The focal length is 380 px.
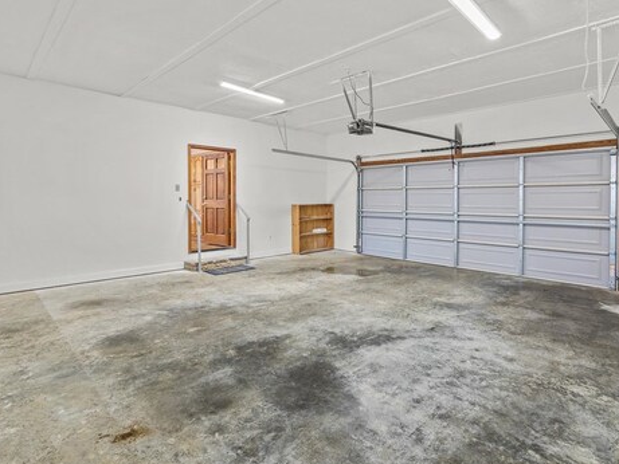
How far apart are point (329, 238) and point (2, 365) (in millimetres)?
7242

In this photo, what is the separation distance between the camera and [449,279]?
618cm

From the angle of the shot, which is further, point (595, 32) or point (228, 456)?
point (595, 32)

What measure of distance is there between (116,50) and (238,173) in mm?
3838

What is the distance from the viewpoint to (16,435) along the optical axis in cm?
224

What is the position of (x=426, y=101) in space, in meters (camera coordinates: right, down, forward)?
(2.04, -2.29, 6.37)

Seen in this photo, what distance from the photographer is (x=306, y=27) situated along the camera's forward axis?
3.67m

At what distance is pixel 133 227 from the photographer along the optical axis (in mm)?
6601

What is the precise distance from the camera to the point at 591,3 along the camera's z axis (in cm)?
307

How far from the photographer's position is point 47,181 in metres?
5.72

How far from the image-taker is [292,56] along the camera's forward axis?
4.46 meters

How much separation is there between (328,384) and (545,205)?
5.32 meters

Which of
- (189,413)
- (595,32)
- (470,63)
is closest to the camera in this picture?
(189,413)

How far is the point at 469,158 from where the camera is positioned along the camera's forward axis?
6983mm

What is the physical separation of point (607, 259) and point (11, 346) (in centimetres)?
739

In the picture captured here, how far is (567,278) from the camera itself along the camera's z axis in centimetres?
594

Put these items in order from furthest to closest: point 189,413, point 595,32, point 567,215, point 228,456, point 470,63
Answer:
1. point 567,215
2. point 470,63
3. point 595,32
4. point 189,413
5. point 228,456

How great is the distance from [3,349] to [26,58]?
3448mm

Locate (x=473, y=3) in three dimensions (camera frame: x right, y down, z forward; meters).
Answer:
(1.37, -1.92, 2.99)

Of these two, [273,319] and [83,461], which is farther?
[273,319]

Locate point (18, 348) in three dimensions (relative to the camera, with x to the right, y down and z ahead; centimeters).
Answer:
(-251, 99, 350)

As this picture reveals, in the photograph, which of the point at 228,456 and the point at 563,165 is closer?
the point at 228,456

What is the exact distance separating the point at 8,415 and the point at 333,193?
791 centimetres
